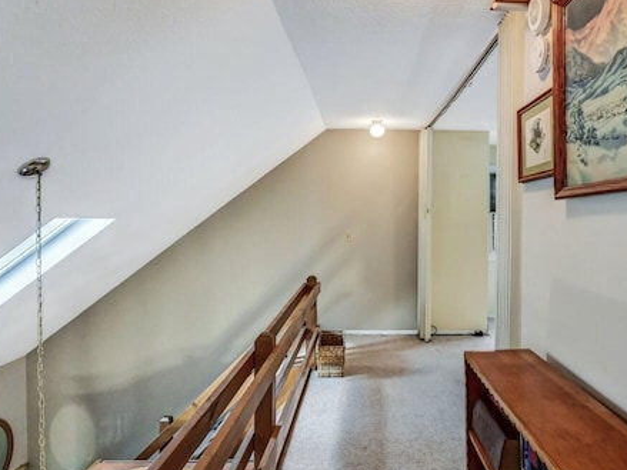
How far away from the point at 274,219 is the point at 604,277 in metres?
3.58

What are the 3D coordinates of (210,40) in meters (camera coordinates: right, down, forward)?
(-0.42, -0.82, 1.62)

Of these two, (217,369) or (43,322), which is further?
(217,369)

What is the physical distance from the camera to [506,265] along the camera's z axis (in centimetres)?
159

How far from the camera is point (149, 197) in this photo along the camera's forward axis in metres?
2.74

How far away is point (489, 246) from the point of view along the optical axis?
4.03 m

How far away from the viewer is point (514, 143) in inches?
58.9

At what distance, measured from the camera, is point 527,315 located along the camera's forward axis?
145 centimetres

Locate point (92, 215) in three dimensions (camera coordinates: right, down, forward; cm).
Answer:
(-129, -13, 248)

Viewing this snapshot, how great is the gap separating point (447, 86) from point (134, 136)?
2034 millimetres

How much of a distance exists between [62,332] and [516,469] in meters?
4.57

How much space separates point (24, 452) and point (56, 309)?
5.32ft

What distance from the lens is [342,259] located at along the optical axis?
4.29 metres

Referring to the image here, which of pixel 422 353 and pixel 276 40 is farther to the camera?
pixel 422 353

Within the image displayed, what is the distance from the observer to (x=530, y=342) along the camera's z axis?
1.43 m

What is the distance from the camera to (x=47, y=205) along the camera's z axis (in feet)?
6.83

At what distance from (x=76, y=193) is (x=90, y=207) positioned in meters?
0.27

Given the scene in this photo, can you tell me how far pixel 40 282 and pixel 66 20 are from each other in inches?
79.2

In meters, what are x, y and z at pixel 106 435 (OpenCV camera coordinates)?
(-2.10, 2.07, 4.49)

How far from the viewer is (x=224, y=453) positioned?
1175 mm

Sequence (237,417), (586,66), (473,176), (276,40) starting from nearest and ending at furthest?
(586,66), (237,417), (276,40), (473,176)

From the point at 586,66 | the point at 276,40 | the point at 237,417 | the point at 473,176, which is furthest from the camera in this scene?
the point at 473,176
